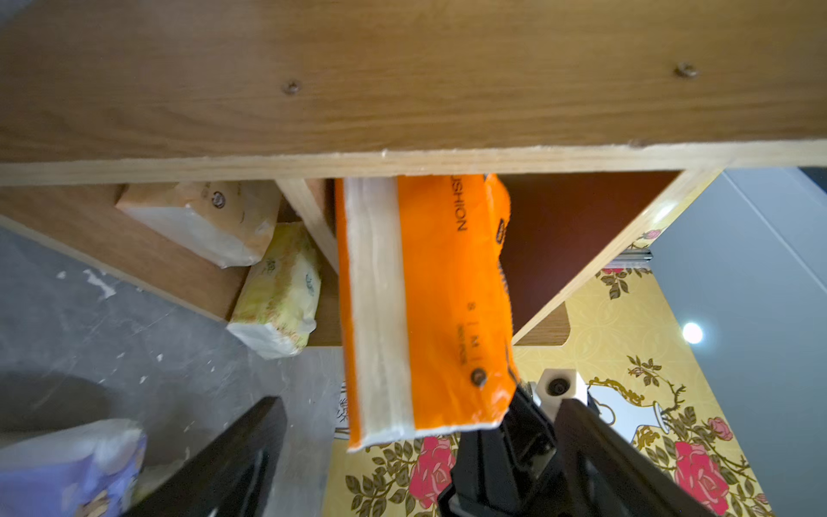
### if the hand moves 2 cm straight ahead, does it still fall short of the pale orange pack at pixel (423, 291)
Yes.

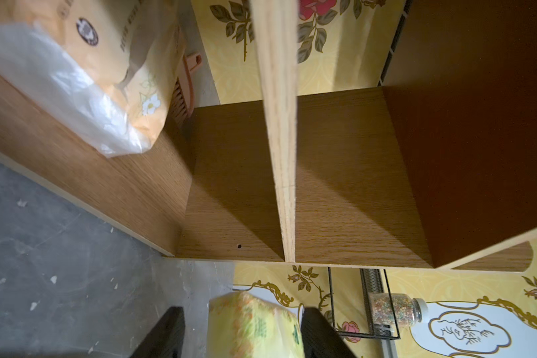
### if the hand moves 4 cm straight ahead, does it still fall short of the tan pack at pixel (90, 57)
Yes.

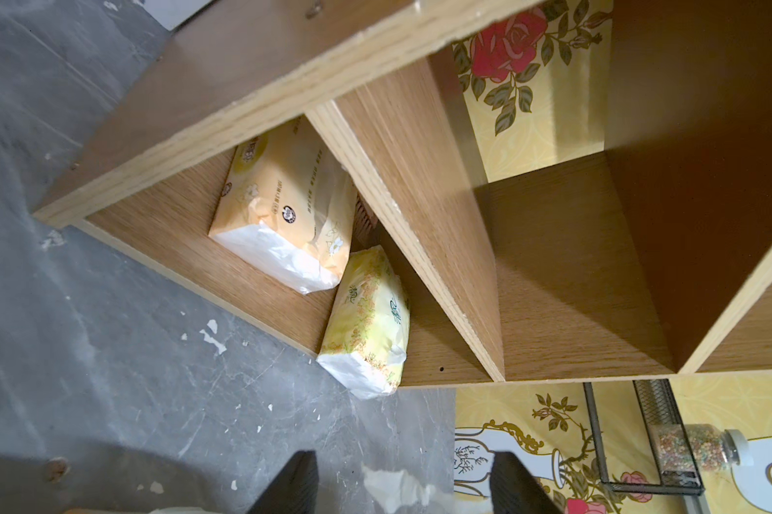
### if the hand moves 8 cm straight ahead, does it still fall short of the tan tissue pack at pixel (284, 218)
Yes.

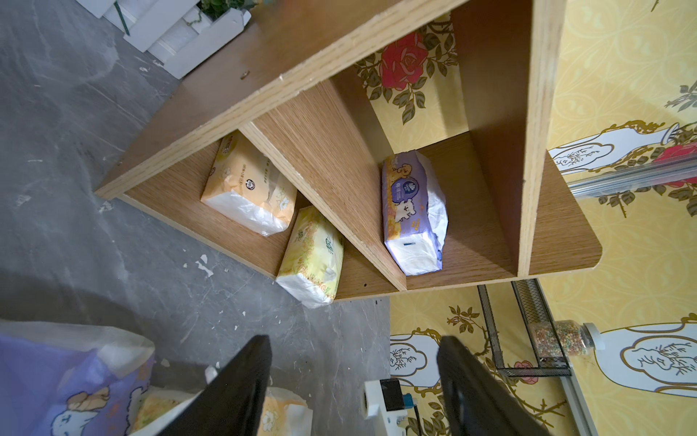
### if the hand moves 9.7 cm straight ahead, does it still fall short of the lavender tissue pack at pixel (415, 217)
Yes.

